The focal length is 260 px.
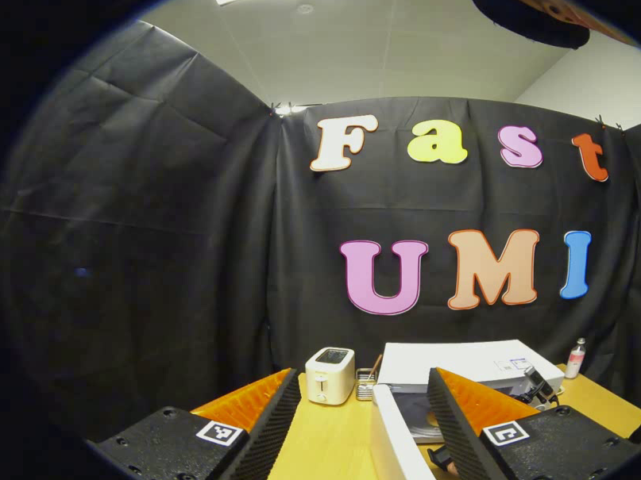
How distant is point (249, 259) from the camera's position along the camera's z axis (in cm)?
89.8

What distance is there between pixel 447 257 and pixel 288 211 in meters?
0.623

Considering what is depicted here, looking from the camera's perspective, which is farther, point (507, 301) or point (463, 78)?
point (463, 78)

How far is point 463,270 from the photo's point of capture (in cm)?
73.6

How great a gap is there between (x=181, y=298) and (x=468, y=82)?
251.3 centimetres

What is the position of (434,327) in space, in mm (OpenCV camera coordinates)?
(377, 336, 749)

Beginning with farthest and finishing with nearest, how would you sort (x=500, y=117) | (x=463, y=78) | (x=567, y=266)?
1. (x=463, y=78)
2. (x=500, y=117)
3. (x=567, y=266)

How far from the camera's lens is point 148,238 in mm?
568

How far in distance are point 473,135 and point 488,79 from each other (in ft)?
4.921

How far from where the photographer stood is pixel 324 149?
1025 millimetres

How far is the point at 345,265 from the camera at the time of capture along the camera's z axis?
90.4cm

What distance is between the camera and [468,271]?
729mm

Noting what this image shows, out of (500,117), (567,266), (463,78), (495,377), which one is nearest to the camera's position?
(495,377)

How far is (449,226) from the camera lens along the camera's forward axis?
2.564 feet

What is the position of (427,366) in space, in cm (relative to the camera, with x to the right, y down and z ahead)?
(22.6, 31.6, 45.7)

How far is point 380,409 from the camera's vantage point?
32.0cm

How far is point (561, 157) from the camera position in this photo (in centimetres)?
61.7

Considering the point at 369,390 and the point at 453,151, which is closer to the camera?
the point at 369,390

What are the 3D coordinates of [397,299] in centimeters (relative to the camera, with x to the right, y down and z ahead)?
(25.9, 23.1, 81.3)

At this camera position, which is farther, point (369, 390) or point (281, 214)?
point (281, 214)

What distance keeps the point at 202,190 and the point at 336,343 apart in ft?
2.505

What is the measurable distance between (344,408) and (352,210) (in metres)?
0.771

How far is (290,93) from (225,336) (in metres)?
2.261
